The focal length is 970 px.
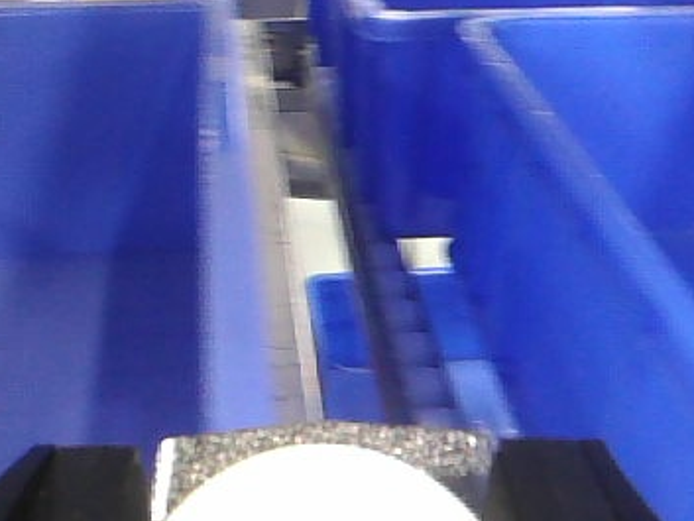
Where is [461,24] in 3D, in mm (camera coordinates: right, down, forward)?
(71, -147, 606)

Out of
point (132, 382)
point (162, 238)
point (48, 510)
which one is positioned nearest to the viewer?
point (48, 510)

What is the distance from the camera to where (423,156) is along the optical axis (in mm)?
654

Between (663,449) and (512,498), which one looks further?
(663,449)

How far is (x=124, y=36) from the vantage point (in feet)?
1.860

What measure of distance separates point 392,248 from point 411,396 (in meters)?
0.149

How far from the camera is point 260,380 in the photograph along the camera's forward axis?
31.7cm

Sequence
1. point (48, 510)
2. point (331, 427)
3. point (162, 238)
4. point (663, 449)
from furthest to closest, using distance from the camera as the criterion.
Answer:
point (162, 238) → point (663, 449) → point (331, 427) → point (48, 510)

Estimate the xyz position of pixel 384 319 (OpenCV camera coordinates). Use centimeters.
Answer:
(2.3, 3.7, 61.7)

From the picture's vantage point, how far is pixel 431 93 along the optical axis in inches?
24.77

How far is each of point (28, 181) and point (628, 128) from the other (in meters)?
0.394

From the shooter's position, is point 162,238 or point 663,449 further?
point 162,238

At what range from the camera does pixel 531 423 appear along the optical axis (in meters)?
0.517

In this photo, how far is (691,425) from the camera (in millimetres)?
327

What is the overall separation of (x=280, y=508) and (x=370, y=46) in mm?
527

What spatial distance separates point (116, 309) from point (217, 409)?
31.6 centimetres

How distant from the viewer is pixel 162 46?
1.895 feet

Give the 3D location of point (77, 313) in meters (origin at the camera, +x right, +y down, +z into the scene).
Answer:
(-0.166, 0.033, 0.593)

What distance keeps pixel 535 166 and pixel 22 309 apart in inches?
12.80

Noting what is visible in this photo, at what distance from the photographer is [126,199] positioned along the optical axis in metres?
0.625

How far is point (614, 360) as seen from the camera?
395mm

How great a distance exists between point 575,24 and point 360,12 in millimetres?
134
